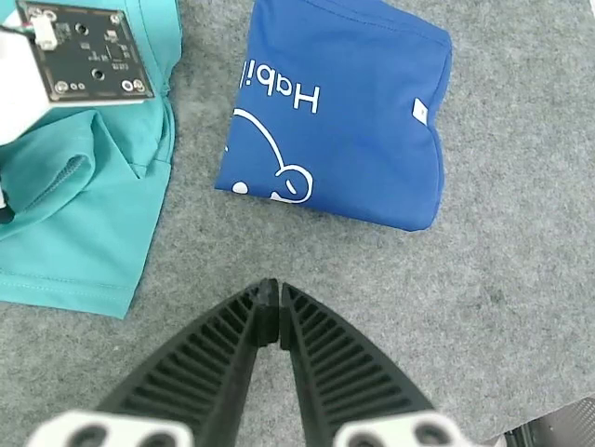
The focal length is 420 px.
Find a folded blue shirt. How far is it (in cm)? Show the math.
Position in the image: (343, 121)
Opposite edges: (240, 82), (434, 124)
Span in the image = √((434 − 240)² + (124 − 82)²) = 198 px
Real span ≈ 14.3 cm
Depth = focal length × real span / span in the image = 420 × 14.3 / 198 = 30.3 cm
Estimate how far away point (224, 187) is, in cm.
27.4
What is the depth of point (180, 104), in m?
0.283
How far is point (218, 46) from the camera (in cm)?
29.6
